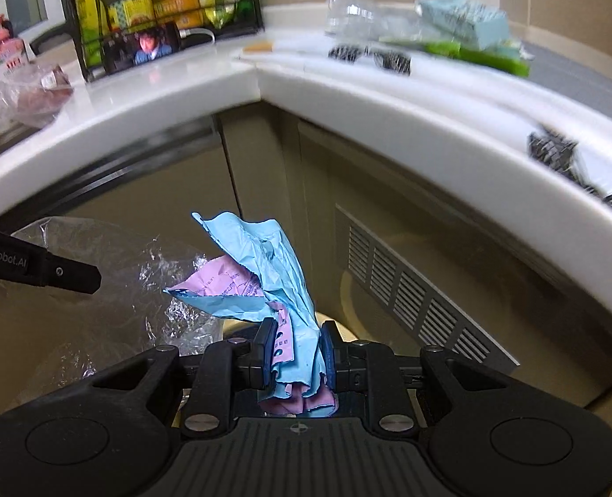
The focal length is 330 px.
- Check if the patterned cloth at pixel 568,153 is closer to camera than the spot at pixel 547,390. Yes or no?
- Yes
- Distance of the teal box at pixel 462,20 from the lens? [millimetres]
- 232 millimetres
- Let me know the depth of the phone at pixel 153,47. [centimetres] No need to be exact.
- 53 centimetres
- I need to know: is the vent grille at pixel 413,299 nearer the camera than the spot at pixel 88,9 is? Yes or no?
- Yes
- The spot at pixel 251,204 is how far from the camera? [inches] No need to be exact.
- 16 inches
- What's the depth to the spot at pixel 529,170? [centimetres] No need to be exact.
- 12 centimetres
